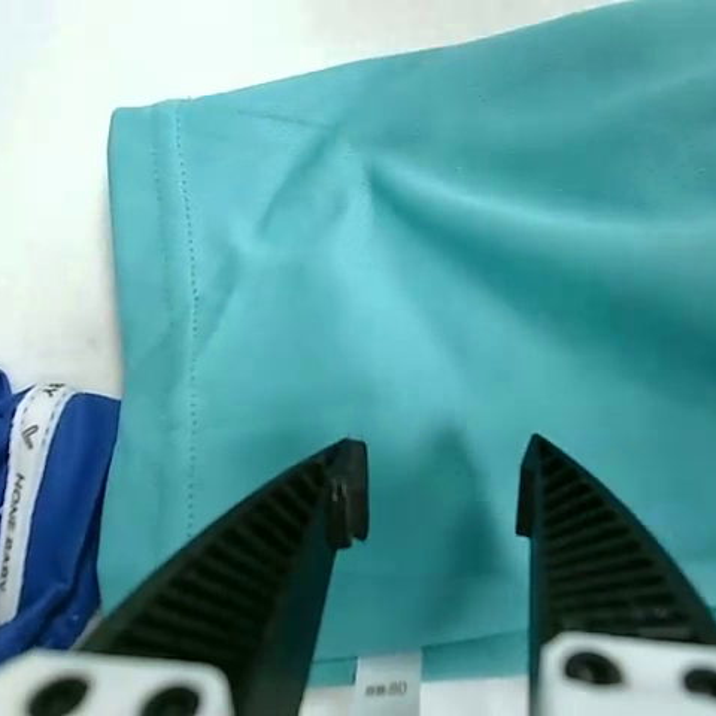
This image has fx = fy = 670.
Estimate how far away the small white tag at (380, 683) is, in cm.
14.7
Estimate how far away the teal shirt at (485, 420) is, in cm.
17.0
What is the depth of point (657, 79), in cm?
17.2
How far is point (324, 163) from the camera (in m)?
0.18
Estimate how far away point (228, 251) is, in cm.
18.1
